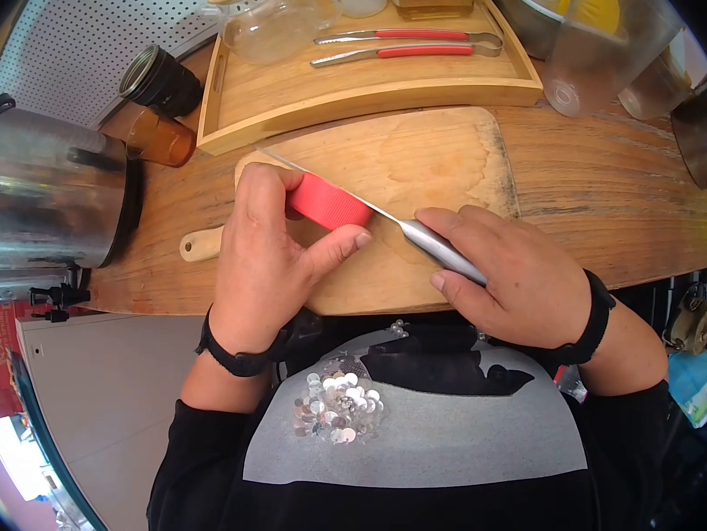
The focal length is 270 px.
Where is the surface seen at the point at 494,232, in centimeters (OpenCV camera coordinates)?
(8.7, -2.0, 15.0)

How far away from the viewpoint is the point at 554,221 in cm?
21.2

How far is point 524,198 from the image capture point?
0.220 metres

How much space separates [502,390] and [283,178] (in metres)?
0.209

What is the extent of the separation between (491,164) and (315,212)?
161mm

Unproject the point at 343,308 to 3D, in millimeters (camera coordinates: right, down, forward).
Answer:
(-9, 38, 242)

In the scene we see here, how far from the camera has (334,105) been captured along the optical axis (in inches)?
9.00

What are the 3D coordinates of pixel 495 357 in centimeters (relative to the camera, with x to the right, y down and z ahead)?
(11.6, 7.5, 19.2)

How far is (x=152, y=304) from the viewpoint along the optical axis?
1.052 ft

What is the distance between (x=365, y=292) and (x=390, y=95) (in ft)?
0.605

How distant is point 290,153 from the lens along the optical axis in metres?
0.252

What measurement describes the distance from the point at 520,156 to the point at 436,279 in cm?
16.2

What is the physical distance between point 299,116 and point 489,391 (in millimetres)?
292

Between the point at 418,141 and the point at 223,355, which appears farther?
the point at 418,141

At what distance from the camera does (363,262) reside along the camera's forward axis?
0.237m

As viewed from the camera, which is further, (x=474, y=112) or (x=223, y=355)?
(x=474, y=112)

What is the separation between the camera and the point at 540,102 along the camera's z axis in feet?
0.679

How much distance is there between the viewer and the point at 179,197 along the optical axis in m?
0.305

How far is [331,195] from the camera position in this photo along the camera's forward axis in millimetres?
189

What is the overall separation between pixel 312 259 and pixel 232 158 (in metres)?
0.201
